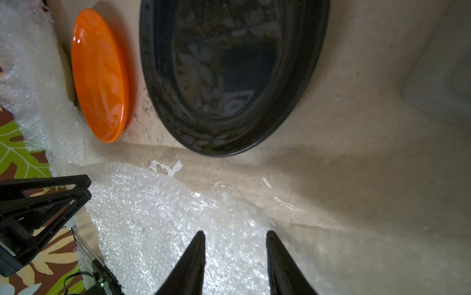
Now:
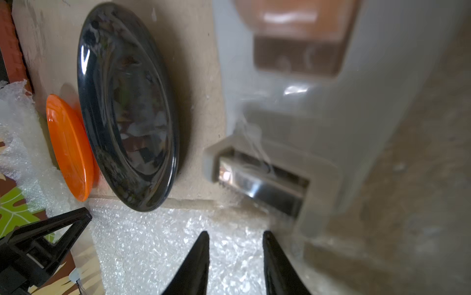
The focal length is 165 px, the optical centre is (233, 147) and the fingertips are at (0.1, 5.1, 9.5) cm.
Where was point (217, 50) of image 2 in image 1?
out of view
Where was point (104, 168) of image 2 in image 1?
[158, 100]
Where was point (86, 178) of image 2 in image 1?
[124, 115]
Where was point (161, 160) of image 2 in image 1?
[258, 90]
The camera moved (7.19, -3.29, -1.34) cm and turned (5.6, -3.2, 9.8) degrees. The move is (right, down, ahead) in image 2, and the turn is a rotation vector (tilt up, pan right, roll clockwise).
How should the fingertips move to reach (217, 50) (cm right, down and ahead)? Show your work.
In image 1: out of view, so can't triangulate
Depth: about 8.9 cm
Right of the camera: about -0.9 cm
Down from the camera: about -4.9 cm
Offset = (right, down, depth) - fingertips = (-0.9, -4.9, 8.9) - (0.1, 5.1, 9.5) = (-1.0, -10.0, -0.6) cm
Would the fingertips close on that exact spot? no
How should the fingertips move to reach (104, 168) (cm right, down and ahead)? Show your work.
In image 1: (158, 100)
Lens distortion: small
Corrected for the turn = (158, 100) rotated by (-5.6, 3.2, -9.8) degrees = (165, 130)
Disparity in x = 165 - 104 = 61 px
Pixels from centre = 165 - 233 = -68 px
Depth = (focal length * move right - pixels from centre * move ahead) / disparity = (165 * 7.19 - (-68) * (-1.34)) / 61 = (1186.35 - 91.12) / 61 = 1095.23 / 61 = 18.0 cm
Right of the camera: about -14.2 cm
Down from the camera: about 2.2 cm
Offset = (right, down, depth) - fingertips = (-14.2, 2.2, 18.0) - (0.1, 5.1, 9.5) = (-14.3, -2.9, 8.5) cm
Would the fingertips close on that exact spot? no
